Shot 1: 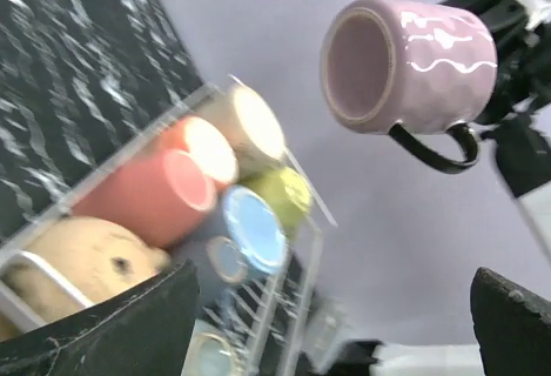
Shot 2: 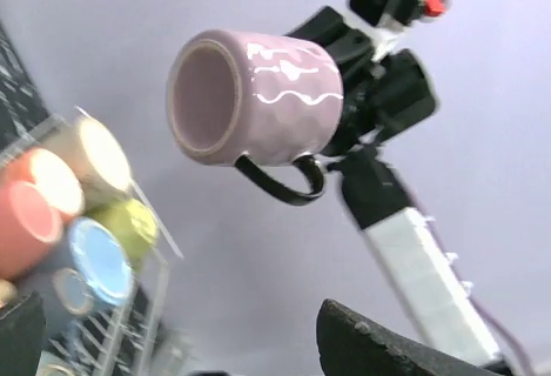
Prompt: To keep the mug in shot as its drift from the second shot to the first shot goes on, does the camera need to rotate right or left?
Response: right

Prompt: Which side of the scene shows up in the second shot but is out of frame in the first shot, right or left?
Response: right

